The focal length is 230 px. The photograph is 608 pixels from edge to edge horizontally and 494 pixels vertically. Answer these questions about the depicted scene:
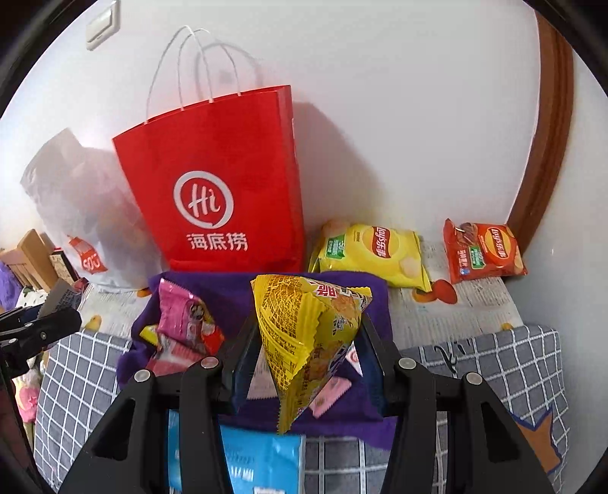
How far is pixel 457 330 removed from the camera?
277 millimetres

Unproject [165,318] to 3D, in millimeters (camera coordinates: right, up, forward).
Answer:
(-173, -73, 239)

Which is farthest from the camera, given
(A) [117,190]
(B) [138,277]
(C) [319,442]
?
(B) [138,277]

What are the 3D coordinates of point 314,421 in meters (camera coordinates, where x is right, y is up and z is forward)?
(0.007, -0.172, 0.202)

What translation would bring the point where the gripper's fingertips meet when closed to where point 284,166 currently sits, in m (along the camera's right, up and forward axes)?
(-0.026, 0.130, 0.098)

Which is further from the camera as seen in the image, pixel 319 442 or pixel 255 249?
pixel 255 249

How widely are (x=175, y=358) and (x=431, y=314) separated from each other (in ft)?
1.112

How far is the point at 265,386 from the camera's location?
0.760 feet

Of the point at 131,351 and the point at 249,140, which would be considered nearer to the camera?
the point at 249,140

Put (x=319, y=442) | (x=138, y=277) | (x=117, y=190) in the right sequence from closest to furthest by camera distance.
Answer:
(x=319, y=442) → (x=117, y=190) → (x=138, y=277)

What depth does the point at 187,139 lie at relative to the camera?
0.676ft

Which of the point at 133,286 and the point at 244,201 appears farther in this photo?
the point at 133,286

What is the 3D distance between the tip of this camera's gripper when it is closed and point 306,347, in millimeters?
60

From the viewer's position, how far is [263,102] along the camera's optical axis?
7.04 inches

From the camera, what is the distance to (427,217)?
39.8cm

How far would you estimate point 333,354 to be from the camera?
0.084 meters

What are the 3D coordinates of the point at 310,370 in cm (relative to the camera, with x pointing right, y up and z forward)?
(0.1, -3.8, 7.4)

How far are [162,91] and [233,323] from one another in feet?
1.228

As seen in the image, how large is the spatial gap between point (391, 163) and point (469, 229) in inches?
7.69

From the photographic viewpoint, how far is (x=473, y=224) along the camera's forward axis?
0.368 metres

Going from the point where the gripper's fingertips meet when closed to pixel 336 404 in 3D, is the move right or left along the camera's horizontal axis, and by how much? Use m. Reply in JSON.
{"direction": "right", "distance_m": 0.029}

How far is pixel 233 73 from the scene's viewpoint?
23.8cm

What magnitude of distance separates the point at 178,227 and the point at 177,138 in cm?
13.3

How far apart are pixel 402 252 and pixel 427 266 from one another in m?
0.074

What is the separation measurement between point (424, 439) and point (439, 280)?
36.5cm

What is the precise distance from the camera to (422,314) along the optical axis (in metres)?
0.304

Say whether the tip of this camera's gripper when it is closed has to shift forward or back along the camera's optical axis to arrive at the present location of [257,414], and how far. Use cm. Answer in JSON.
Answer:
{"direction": "forward", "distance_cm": 8.3}
